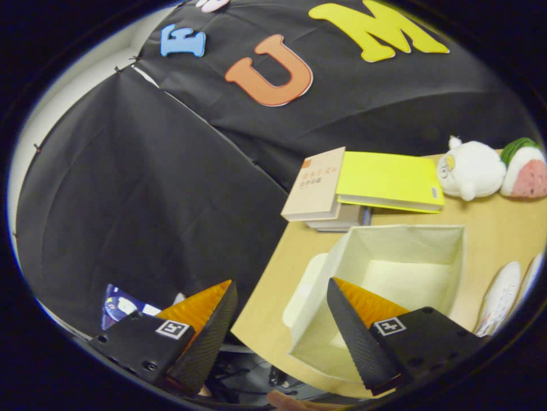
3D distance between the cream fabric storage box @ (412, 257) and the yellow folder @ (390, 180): 8.1 inches
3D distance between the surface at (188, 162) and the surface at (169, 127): 8.4 inches
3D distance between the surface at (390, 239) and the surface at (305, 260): 12.0 inches
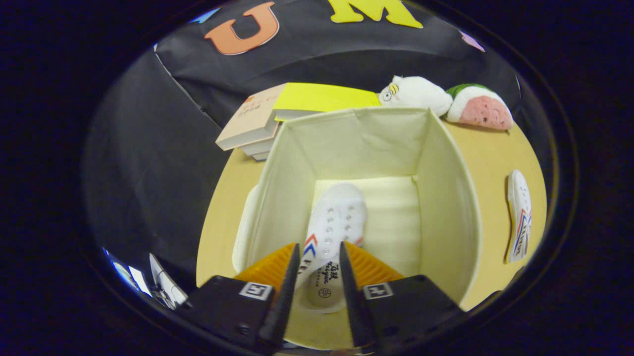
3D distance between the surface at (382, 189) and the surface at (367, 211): 2.1 inches
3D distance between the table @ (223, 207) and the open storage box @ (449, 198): 19.4 inches
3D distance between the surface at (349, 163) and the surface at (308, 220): 4.9 inches
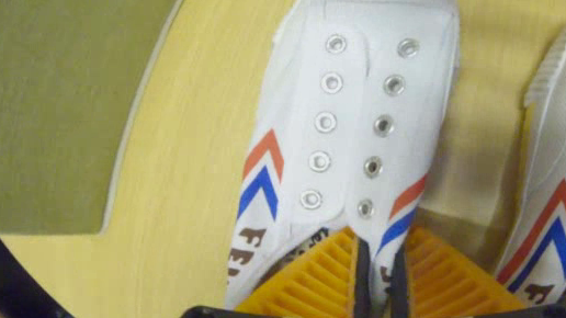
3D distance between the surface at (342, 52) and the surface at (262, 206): 3.4 inches
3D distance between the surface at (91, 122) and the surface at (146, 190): 2.3 inches
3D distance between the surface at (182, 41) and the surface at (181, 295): 7.2 inches
